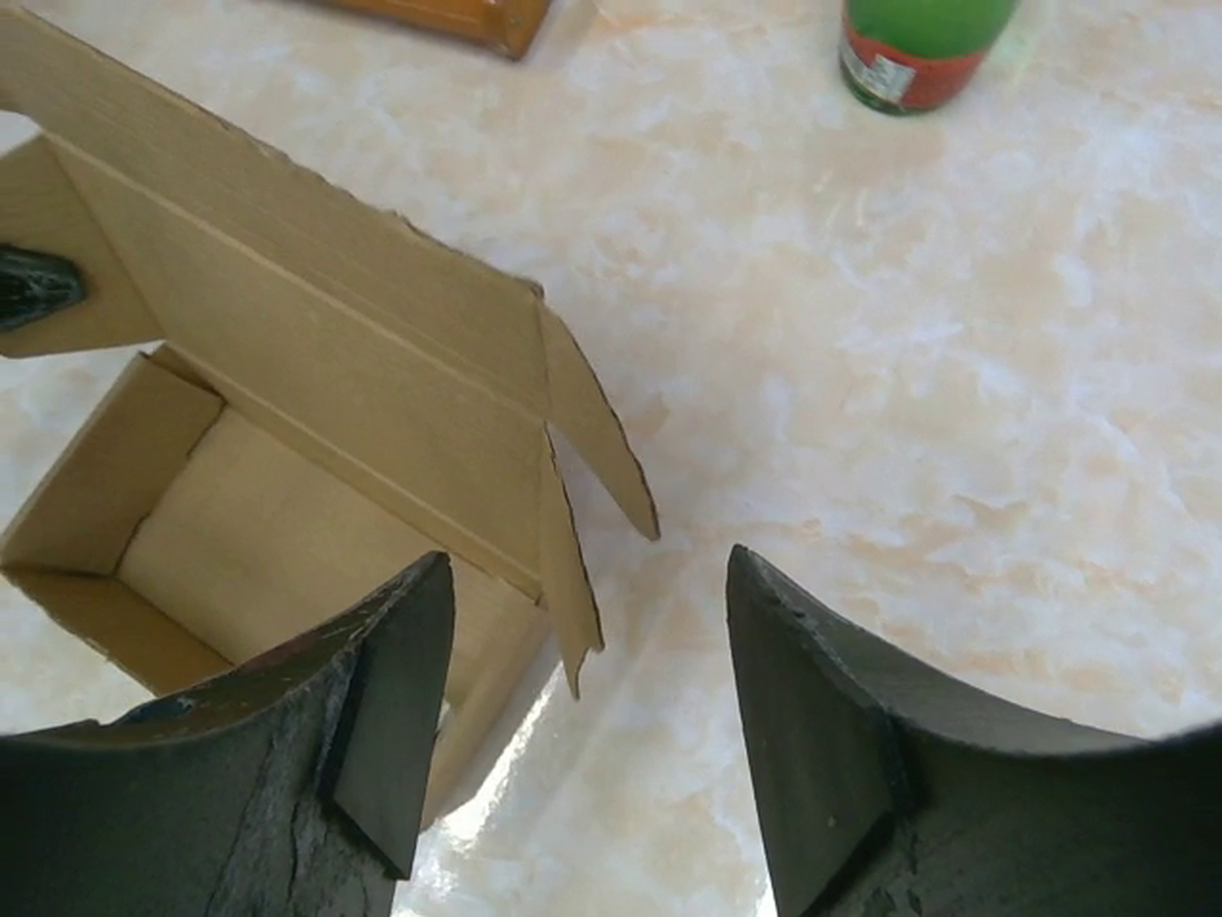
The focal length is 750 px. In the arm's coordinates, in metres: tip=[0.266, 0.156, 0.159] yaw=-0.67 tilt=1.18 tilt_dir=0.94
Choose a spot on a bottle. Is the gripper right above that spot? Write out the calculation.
Bottle: pixel (909, 52)
Spot straight below the gripper: (630, 632)
Offset right in the image ≈ 0.115 m
Offset up in the image ≈ 0.222 m
Image right, in the arm's axes = (cos(yaw), sin(yaw)) = (cos(-0.67), sin(-0.67)) = (0.784, -0.621)
Image up, in the arm's axes = (-sin(yaw), cos(yaw)) = (0.621, 0.784)
Move = offset right × image right + offset up × image up = 0.115 × (0.784, -0.621) + 0.222 × (0.621, 0.784) = (0.228, 0.103) m
New position = tip + move = (0.266, 0.156) + (0.228, 0.103) = (0.494, 0.259) m
Length of the move = √(0.228² + 0.103²) = 0.250 m
Lined up (within 0.02 m)? 0.250 ≥ 0.02, so no
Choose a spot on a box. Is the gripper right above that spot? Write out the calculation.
Box: pixel (350, 400)
Spot straight below the gripper: (630, 632)
Offset right in the image ≈ -0.085 m
Offset up in the image ≈ 0.065 m
Image right, in the arm's axes = (cos(yaw), sin(yaw)) = (cos(-0.67), sin(-0.67)) = (0.784, -0.621)
Image up, in the arm's axes = (-sin(yaw), cos(yaw)) = (0.621, 0.784)
Move = offset right × image right + offset up × image up = -0.085 × (0.784, -0.621) + 0.065 × (0.621, 0.784) = (-0.026, 0.104) m
New position = tip + move = (0.266, 0.156) + (-0.026, 0.104) = (0.240, 0.260) m
Length of the move = √((-0.026)² + 0.104²) = 0.107 m
Lined up (within 0.02 m)? 0.107 ≥ 0.02, so no
